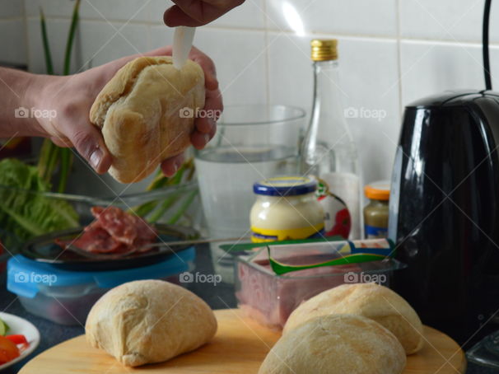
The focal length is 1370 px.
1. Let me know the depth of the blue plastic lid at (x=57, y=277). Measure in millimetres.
Roughly 1349 millimetres.
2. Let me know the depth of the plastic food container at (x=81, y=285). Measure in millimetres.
Roughly 1352 millimetres.
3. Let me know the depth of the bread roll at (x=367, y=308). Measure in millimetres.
Roughly 1178 millimetres.
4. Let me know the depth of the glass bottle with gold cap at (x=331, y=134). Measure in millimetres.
Roughly 1432 millimetres.
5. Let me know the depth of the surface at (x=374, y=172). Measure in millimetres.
Roughly 1472 millimetres.
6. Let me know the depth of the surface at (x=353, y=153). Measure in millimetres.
Roughly 1437 millimetres.
